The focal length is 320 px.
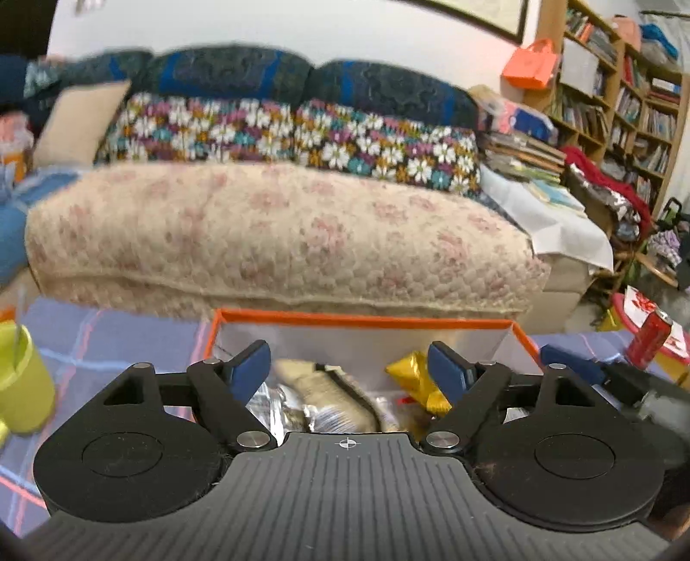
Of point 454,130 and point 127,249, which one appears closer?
point 127,249

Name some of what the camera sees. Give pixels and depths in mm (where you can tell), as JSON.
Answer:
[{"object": "orange box", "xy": [362, 319], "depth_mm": 266}, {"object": "beige packet", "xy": [328, 401]}]

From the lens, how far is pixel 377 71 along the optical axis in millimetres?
1194

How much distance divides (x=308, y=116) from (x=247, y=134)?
242 millimetres

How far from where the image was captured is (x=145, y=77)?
952 mm

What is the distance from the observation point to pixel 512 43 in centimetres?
133.2

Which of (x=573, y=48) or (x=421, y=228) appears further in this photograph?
(x=573, y=48)

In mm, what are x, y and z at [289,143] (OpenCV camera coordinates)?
(-226, -456, 1082)

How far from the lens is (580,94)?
4.336ft

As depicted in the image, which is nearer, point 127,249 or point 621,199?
point 127,249

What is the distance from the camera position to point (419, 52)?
1.302m

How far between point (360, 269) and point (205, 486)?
0.669 meters

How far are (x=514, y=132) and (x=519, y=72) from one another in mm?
544

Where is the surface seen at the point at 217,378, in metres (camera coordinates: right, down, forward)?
(-0.040, 0.032, 0.086)

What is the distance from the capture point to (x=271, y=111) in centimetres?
109.7

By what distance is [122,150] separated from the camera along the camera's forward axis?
851 millimetres

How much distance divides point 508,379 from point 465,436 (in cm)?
3.3

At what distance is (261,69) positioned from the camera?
42.59 inches
